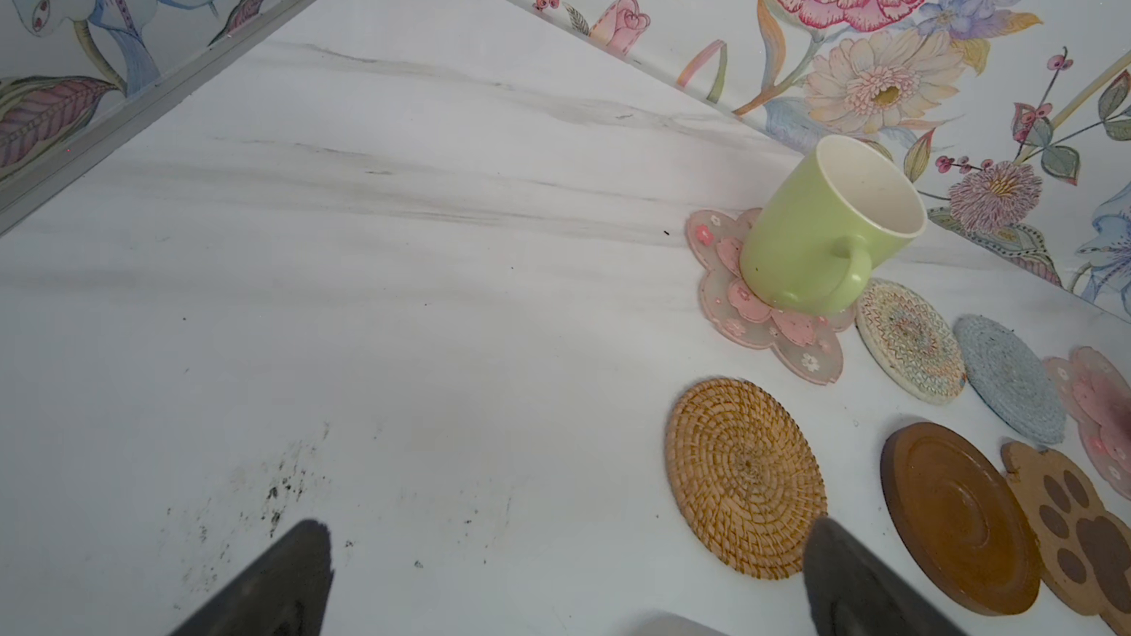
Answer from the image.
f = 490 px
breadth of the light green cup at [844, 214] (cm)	7.8
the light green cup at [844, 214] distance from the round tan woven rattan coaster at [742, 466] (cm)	15.3
